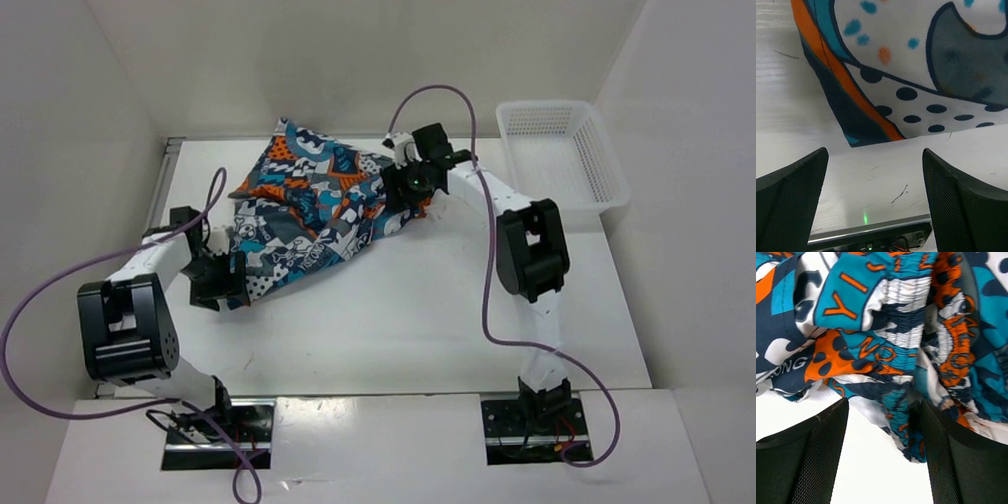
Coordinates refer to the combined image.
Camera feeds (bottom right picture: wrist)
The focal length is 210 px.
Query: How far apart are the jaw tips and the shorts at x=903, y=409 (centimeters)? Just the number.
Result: 1.7
